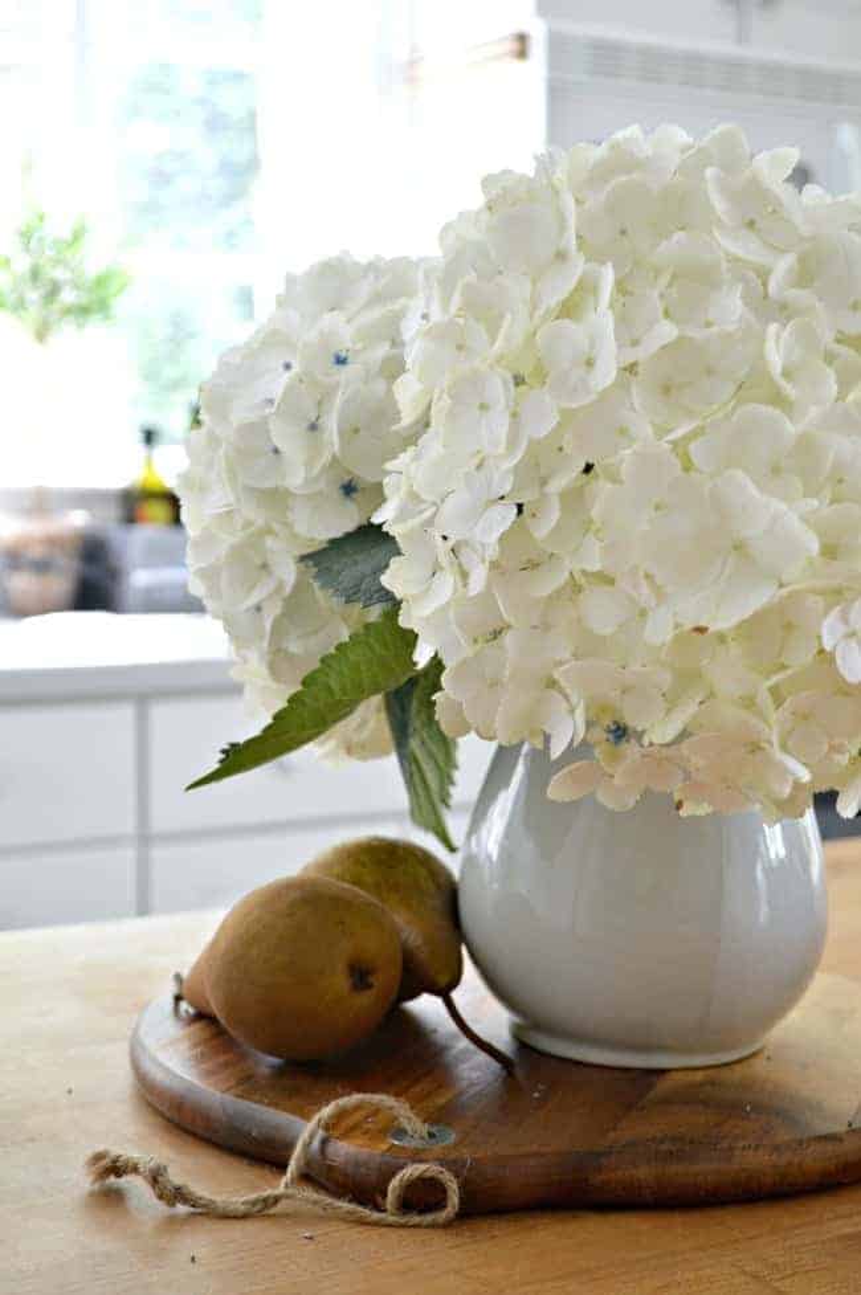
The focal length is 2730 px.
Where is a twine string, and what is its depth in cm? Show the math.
Position in the image: (301, 1177)
Edge pixels: (92, 1180), (452, 1175)
Size in pixels = √((452 - 92)² + (1180 - 1175)²) = 360 px
Physical size ≈ 12.7 cm
Depth = focal length · physical size / size in pixels = 2730 · 12.7 / 360 = 96.3 cm
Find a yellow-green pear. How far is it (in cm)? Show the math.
Position in the image: (407, 905)
Edge pixels: (358, 840), (458, 983)
Size in pixels = √((458 - 358)² + (983 - 840)²) = 174 px
Physical size ≈ 7.1 cm
Depth = focal length · physical size / size in pixels = 2730 · 7.1 / 174 = 111.4 cm
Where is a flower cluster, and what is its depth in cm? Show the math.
Position in the image: (298, 470)
Edge pixels: (258, 705), (334, 260)
Size in pixels = √((334 - 258)² + (705 - 260)²) = 451 px
Physical size ≈ 17.8 cm
Depth = focal length · physical size / size in pixels = 2730 · 17.8 / 451 = 107.7 cm
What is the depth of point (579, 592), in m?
0.948
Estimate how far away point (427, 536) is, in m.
0.972
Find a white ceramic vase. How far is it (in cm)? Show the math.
Position in the image: (637, 920)
Edge pixels: (462, 873), (815, 968)
Size in pixels = √((815 - 462)² + (968 - 873)²) = 366 px
Physical size ≈ 14.0 cm
Depth = focal length · physical size / size in pixels = 2730 · 14.0 / 366 = 104.4 cm
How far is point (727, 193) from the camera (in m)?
0.961
